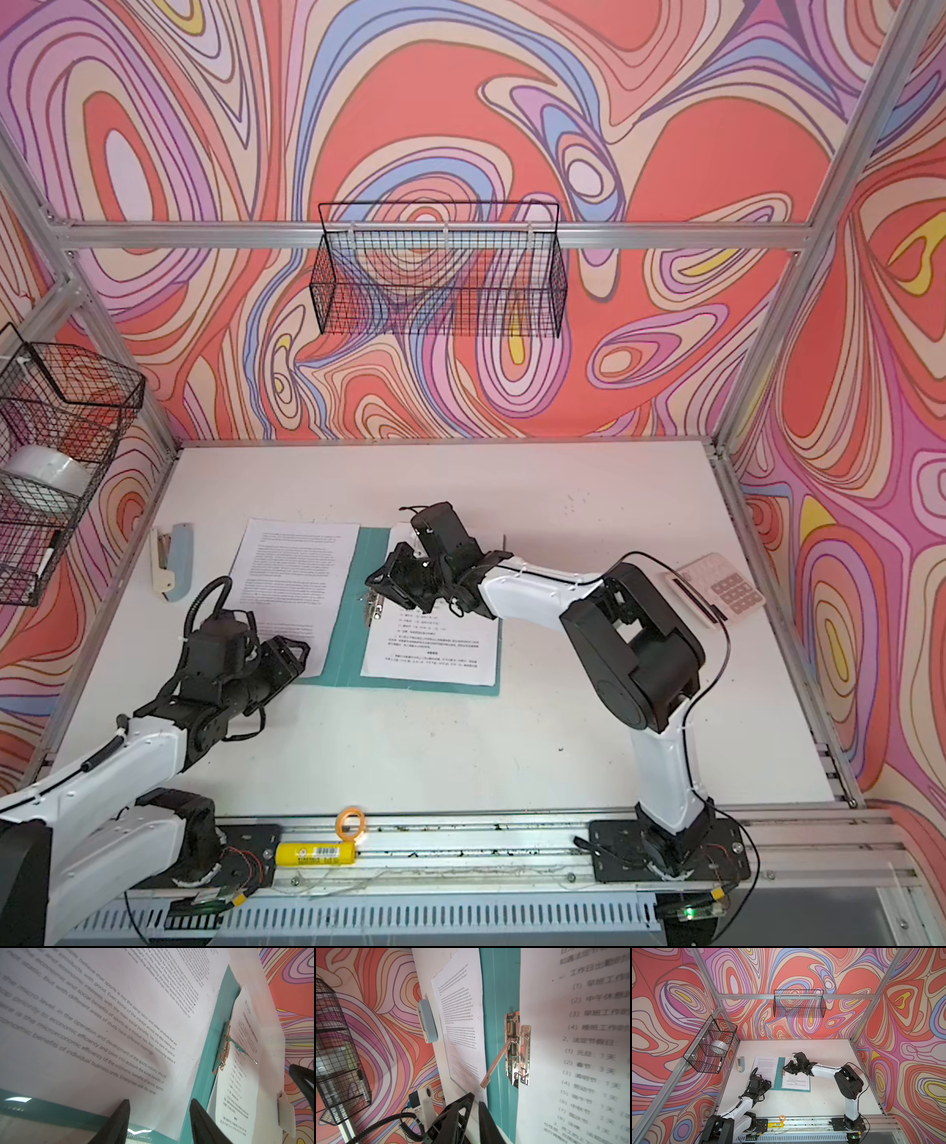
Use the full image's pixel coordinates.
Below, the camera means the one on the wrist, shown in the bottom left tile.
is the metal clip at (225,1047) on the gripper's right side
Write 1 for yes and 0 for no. 1
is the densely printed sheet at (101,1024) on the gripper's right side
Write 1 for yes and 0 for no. 0
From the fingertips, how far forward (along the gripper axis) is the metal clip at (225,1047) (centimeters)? 10.5 centimeters
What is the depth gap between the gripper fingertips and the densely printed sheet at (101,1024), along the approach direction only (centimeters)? 2.4 centimeters
